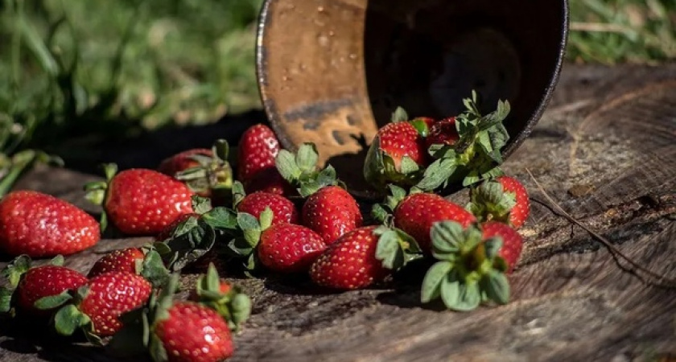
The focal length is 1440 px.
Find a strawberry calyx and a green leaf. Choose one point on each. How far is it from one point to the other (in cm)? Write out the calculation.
Strawberry calyx: at (469, 149), depth ≈ 53.0 cm
Green leaf: at (434, 281), depth ≈ 46.6 cm
Difference across the image ≈ 4.7 cm
Depth difference = 53.0 − 46.6 = 6.4 cm
Distance = √(difference across the image² + depth difference²) = √(4.7² + 6.4²) = 7.9 cm
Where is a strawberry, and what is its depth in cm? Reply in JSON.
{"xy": [140, 199], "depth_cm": 57.6}
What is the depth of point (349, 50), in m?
0.632
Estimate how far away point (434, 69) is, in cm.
63.6
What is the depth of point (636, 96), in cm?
65.2
